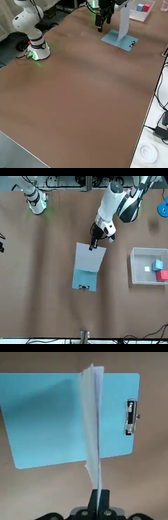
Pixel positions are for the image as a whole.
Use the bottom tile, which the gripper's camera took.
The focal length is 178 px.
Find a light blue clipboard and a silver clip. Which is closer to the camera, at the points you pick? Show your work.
Light blue clipboard: at (39, 423), depth ≈ 40.3 cm
Silver clip: at (131, 417), depth ≈ 46.6 cm
Comparison: 40.3 < 46.6
Closer to the camera: light blue clipboard
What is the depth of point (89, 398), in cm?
16.1
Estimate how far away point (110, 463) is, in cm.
51.6
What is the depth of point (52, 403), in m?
0.393
